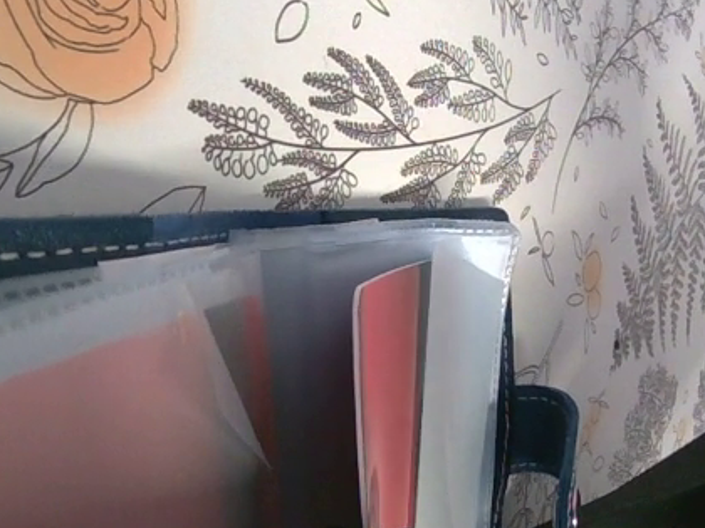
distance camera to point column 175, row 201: 96 mm.
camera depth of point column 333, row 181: 119 mm.
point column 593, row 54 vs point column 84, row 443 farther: Point column 593, row 54.
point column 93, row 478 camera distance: 83 mm.
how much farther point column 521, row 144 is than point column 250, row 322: 65 mm.
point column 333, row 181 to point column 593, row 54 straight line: 111 mm.
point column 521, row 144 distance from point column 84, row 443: 120 mm.
